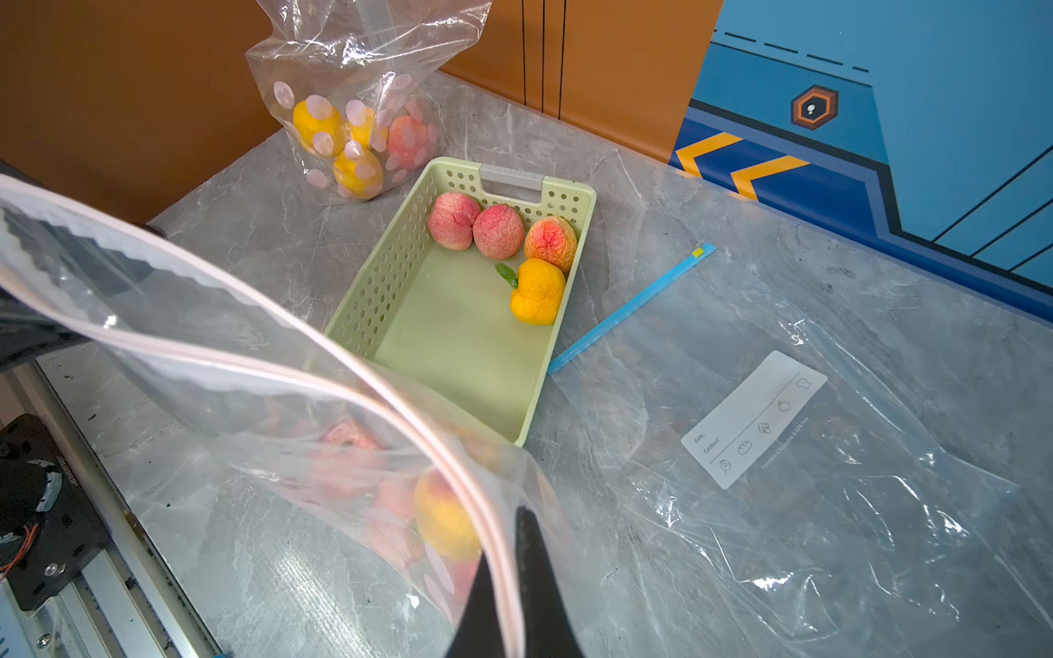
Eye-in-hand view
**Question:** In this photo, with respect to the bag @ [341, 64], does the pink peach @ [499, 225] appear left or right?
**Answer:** Right.

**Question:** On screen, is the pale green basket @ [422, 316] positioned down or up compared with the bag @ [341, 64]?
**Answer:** Down.

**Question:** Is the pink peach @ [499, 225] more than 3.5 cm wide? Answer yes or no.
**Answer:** Yes.

